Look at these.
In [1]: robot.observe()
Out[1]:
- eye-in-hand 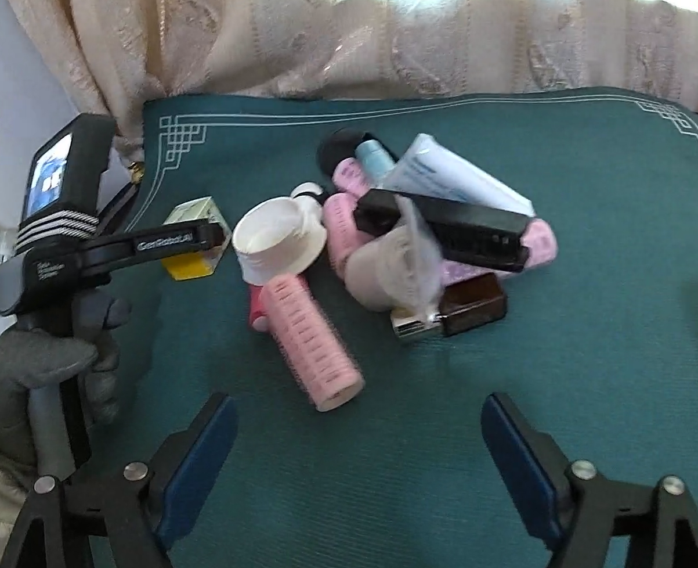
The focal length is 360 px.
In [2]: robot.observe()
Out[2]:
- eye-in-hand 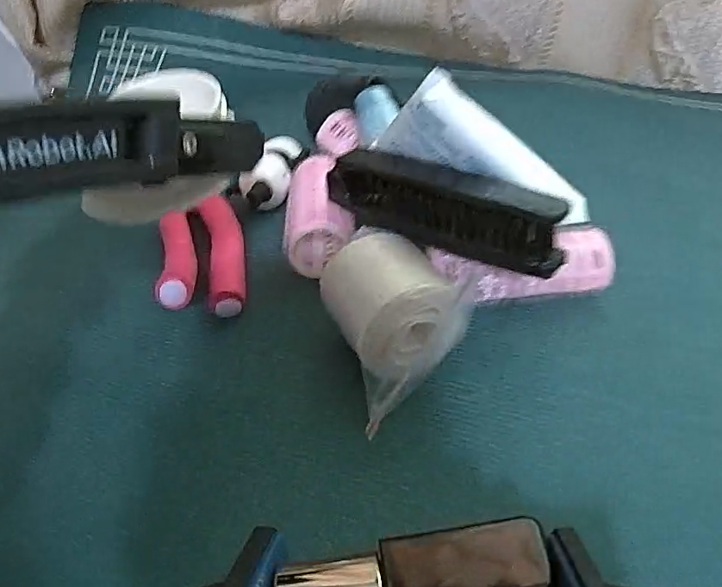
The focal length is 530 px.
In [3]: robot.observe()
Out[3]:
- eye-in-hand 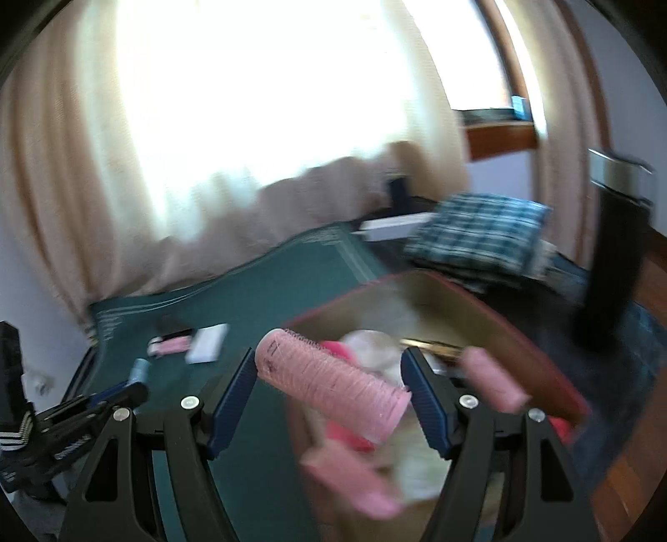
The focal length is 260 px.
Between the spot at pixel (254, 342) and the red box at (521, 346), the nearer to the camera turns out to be the red box at (521, 346).
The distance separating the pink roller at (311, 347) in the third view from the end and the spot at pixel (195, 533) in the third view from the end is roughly 4.6in.
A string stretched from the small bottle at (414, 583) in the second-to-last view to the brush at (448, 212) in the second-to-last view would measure 4.8in.
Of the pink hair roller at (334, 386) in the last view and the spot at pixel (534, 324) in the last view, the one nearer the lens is the pink hair roller at (334, 386) in the last view.
